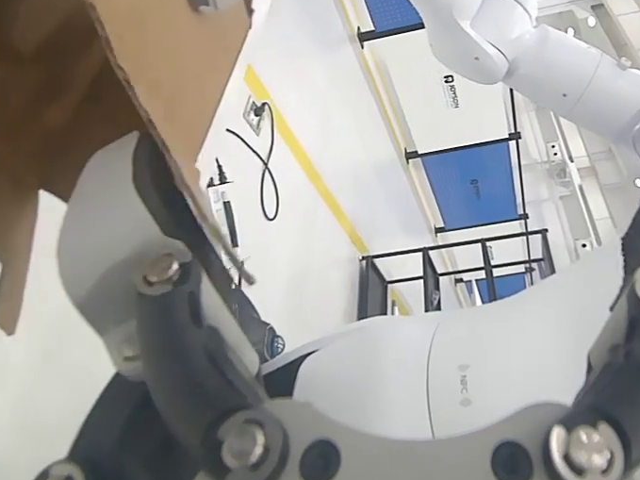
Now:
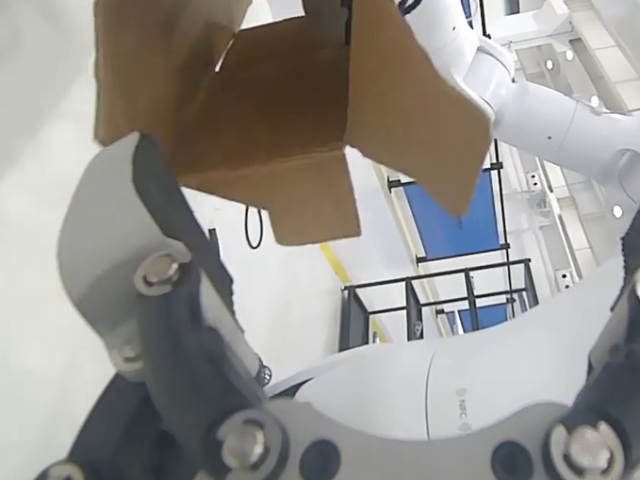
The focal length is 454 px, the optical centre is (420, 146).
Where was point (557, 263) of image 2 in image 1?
[577, 232]
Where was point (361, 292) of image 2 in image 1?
[379, 262]
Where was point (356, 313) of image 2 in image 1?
[375, 282]
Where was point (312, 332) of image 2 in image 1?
[330, 300]
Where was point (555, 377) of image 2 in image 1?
[559, 354]
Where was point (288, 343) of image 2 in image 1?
[306, 311]
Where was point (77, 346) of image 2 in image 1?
[55, 324]
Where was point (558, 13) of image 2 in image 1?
out of view
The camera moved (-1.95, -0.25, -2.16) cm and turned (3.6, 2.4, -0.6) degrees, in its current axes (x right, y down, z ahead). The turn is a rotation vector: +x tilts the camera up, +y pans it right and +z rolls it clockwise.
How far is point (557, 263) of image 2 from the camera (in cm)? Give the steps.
In image 1: (577, 232)
Lens distortion: small
Corrected for the turn = (577, 232) rotated by (-3.6, -2.4, 0.6) degrees = (557, 262)
Shift in y = 262 - 263 = -1 px, too small to triangulate
Estimated depth ≈ 535.9 cm
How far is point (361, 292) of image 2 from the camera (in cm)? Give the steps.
In image 1: (379, 262)
Lens distortion: small
Corrected for the turn = (379, 262) rotated by (-3.6, -2.4, 0.6) degrees = (357, 293)
Shift in x = 357 - 361 = -4 px, too small to triangulate
Estimated depth ≈ 289.8 cm
